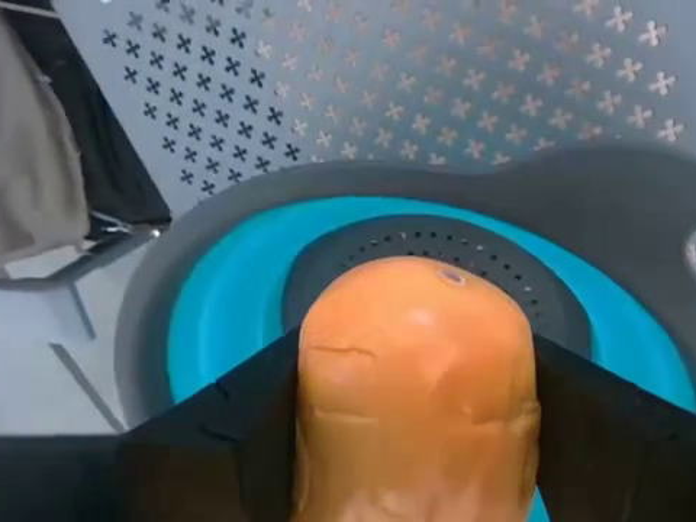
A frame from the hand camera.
1. Which has more distance from the camera: the blue colander bowl at (226, 313) or the yellow oblong fruit at (416, 384)?
blue colander bowl
2. What's the camera's distance to the point at (493, 205) in inches?
4.0
3. Determine the distance from the blue colander bowl at (226, 313) to the yellow oblong fruit at (416, 384). (in inches)
4.3
4. am i right that the point at (541, 171) is further from camera than the point at (163, 467)
Return a boolean.
true
5. How far is the point at (541, 171) away from the point at (163, 467) in inches?
3.3
6. Camera-wise, the point at (615, 297) or the point at (21, 408), which is closer?
point at (615, 297)
